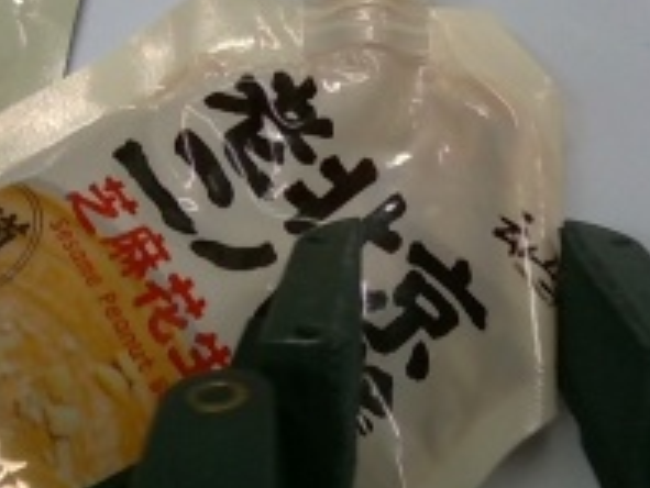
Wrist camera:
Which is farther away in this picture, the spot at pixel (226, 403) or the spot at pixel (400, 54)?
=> The spot at pixel (400, 54).
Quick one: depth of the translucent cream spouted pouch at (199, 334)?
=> Around 9.0 centimeters.
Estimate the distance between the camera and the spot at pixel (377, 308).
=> Around 8.9 centimeters.
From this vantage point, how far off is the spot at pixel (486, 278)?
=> Around 9.1 centimeters.
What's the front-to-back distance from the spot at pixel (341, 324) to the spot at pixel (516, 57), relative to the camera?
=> Around 4.6 centimeters.
